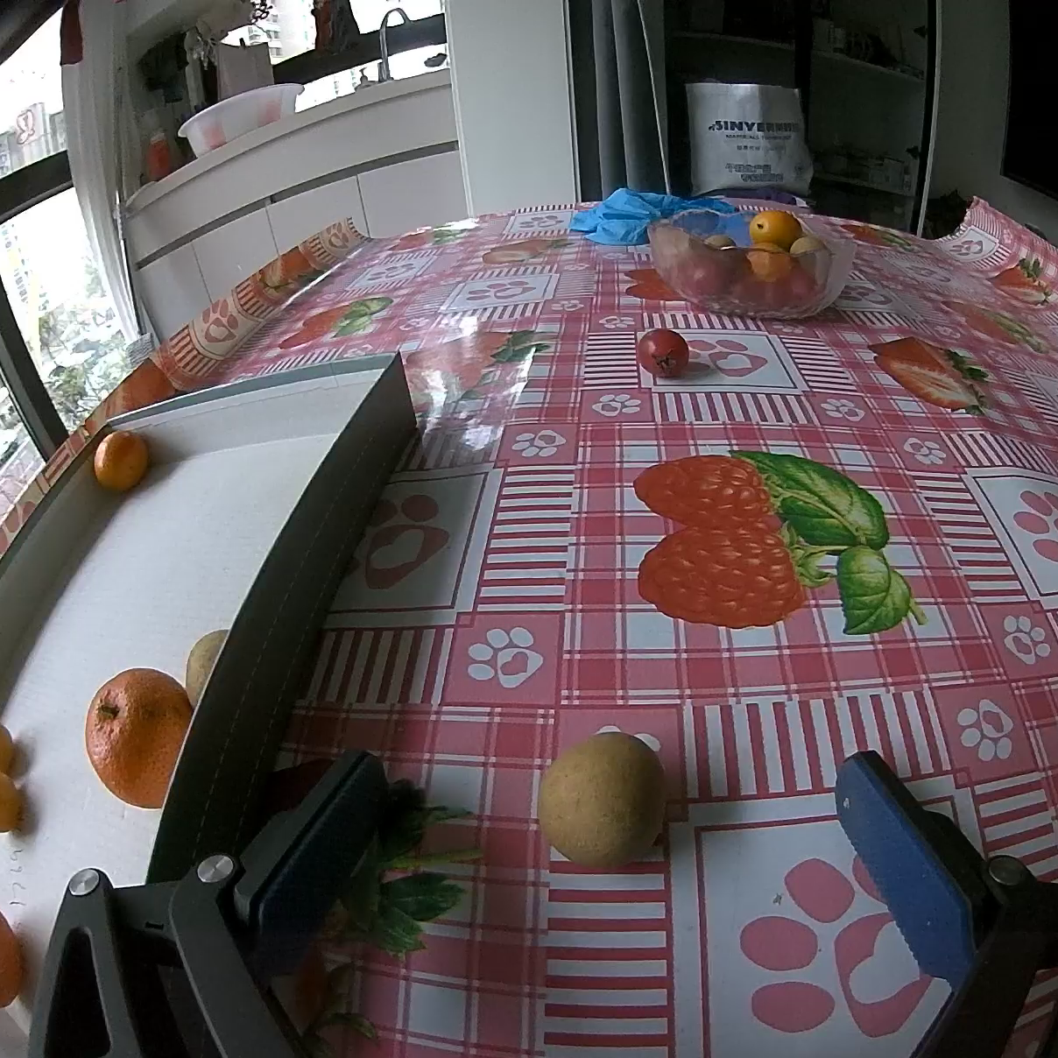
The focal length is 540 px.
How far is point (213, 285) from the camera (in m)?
1.092
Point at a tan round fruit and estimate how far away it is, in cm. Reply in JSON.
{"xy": [604, 793], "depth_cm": 9.4}
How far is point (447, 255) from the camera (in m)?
0.417
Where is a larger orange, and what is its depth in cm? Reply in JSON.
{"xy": [152, 713], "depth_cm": 9.6}
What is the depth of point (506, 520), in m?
0.172
